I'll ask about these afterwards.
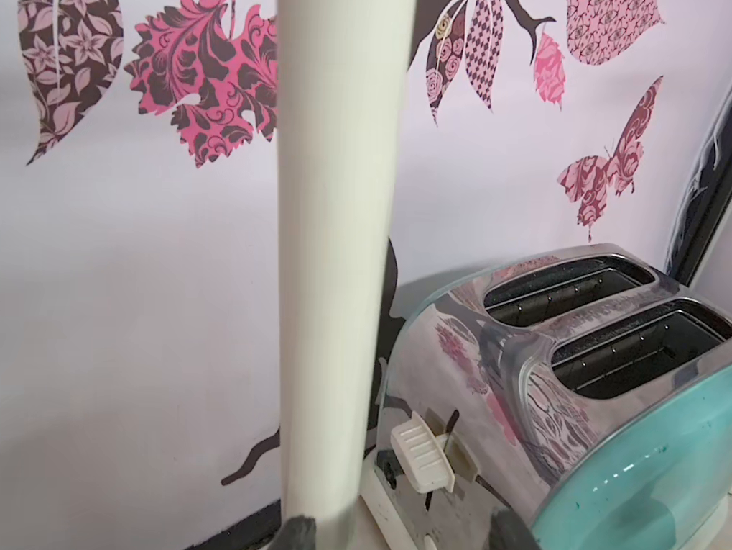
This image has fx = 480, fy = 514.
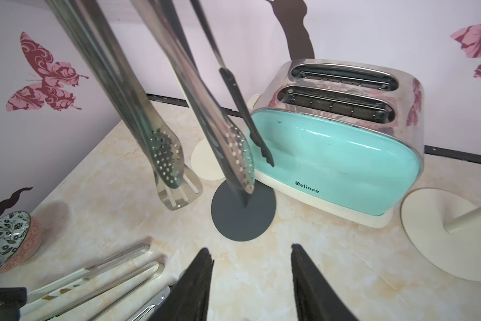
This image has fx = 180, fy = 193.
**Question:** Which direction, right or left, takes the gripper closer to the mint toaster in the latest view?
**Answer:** right

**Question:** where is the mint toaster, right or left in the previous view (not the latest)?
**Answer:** right

